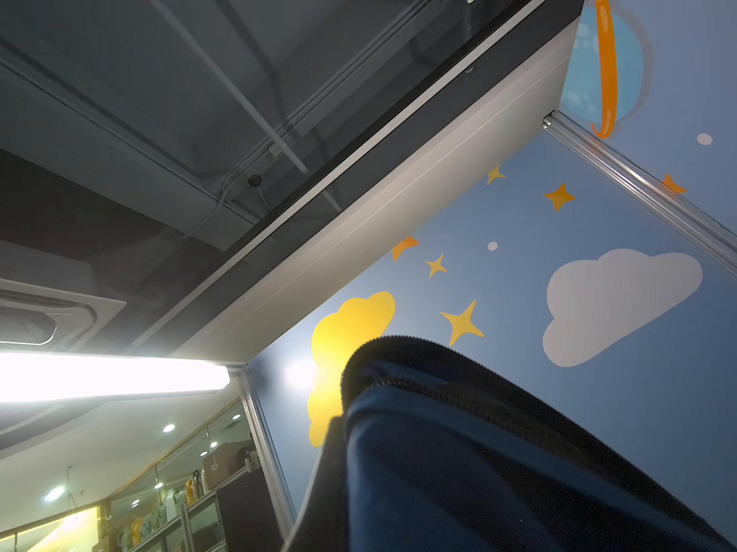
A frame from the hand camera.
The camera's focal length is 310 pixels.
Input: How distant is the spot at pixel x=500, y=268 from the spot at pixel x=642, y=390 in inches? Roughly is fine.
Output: 12 inches
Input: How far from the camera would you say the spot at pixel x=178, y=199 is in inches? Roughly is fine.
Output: 82 inches
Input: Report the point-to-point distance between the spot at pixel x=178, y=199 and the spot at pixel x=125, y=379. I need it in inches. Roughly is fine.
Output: 75 inches
